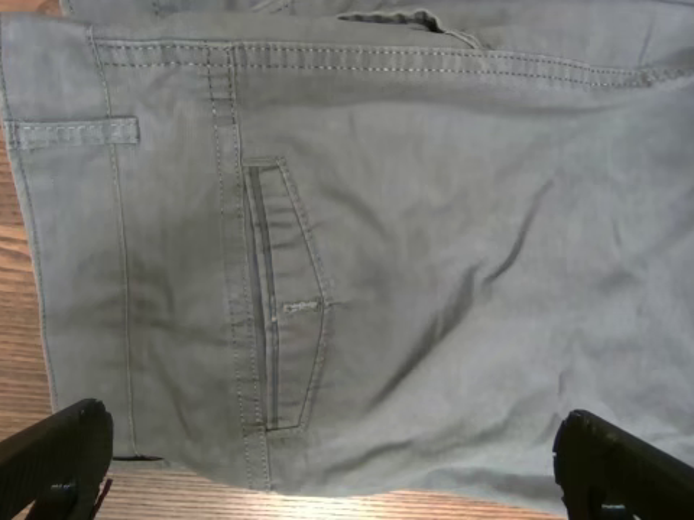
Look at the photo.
### Point (279, 416) is less than 600mm from camera, true? Write 1 for yes and 0 for no.
1

### How far does the camera sit from point (20, 85)?
213mm

### camera to point (684, 239) distance pls
271mm

### what depth is point (472, 249) at
257mm

